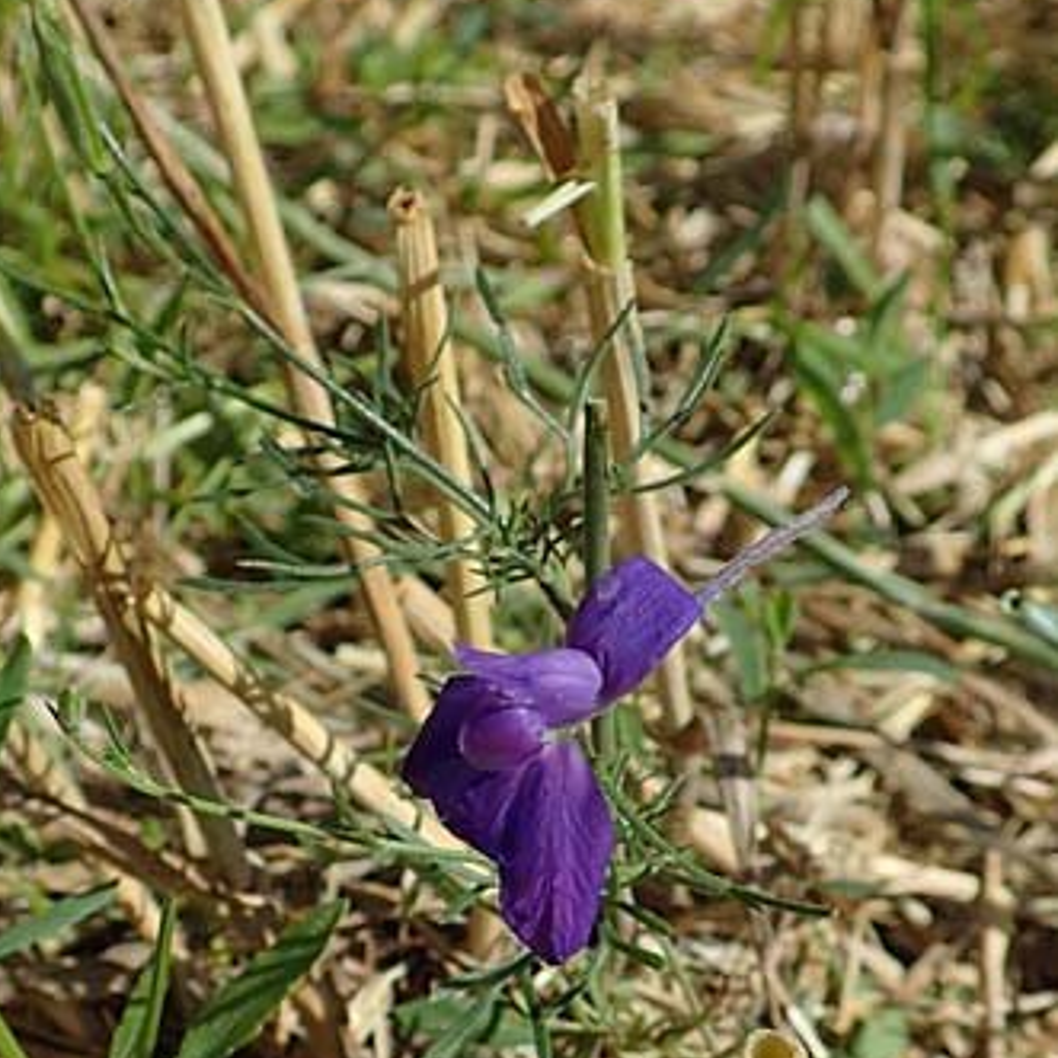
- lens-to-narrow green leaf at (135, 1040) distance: 243 mm
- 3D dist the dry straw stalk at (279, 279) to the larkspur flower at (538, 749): 67 mm
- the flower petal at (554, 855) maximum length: 12 mm
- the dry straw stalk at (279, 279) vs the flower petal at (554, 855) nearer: the flower petal
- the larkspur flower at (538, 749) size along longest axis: 30 mm
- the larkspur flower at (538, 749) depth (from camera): 208 mm
